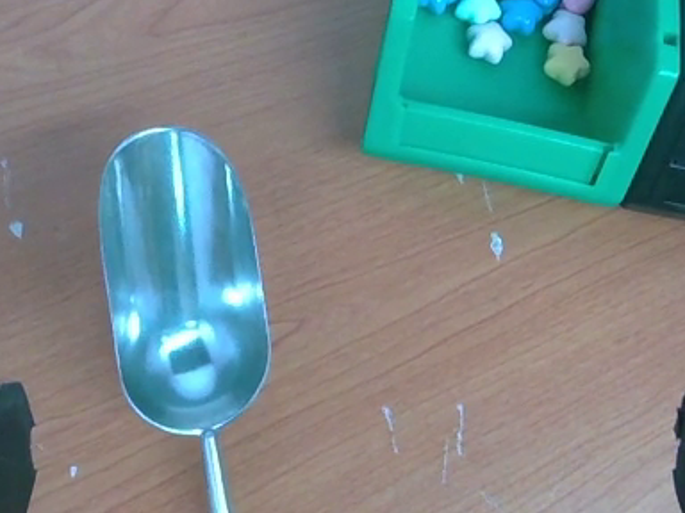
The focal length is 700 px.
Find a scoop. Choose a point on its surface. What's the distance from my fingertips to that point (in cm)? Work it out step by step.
Where the fingertips would meet: at (355, 429), depth ≈ 9.5 cm
Scoop: at (175, 227), depth ≈ 26.7 cm
Ahead = object depth - fingertip depth = 26.7 - 9.5 = 17.2 cm
Right of the fingertips ≈ -6.7 cm
Down from the fingertips ≈ -1.6 cm
Straight-line distance = √(ahead² + right² + down²) = √(17.2² + (-6.7)² + (-1.6)²) = 18.5 cm
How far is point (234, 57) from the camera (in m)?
0.354
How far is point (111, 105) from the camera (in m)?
0.337
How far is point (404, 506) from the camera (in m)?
0.284
